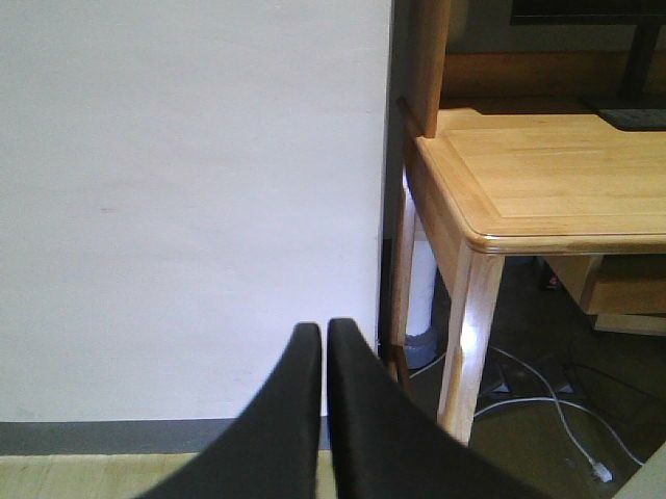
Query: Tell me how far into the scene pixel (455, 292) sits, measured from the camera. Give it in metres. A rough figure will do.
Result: 0.64 metres.
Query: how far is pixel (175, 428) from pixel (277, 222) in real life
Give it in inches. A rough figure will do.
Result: 20 inches.
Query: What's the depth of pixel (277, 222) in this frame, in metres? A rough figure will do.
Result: 0.81 metres.
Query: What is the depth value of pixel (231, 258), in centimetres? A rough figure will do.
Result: 84 centimetres.
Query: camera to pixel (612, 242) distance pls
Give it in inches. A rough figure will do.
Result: 22 inches.
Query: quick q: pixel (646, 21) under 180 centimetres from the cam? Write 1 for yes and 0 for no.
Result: 1
